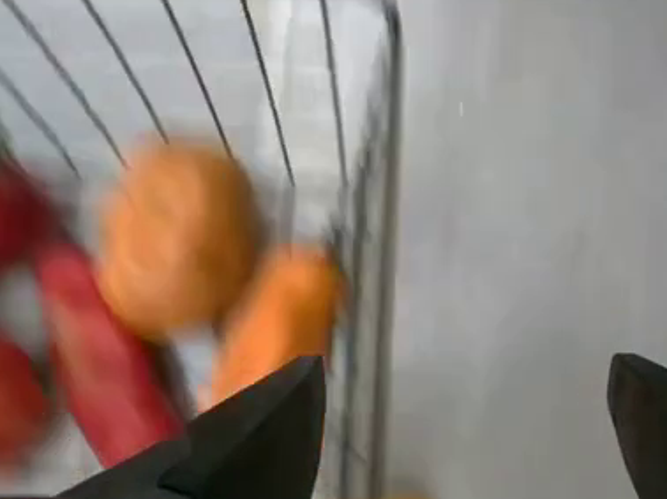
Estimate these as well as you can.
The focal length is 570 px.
- After rotating the image 360 degrees, is the carrot on the right or left of the orange round?
- right
- Answer false or true: the carrot is to the left of the orange round.
- false
- Reading the image line by line, starting at the top like a page of text, which of the red chili @ (101, 358) or the orange round comes earlier?
- the orange round
- If someone viewed this photo upside down, would the red chili @ (101, 358) look higher than the orange round to them?
- yes
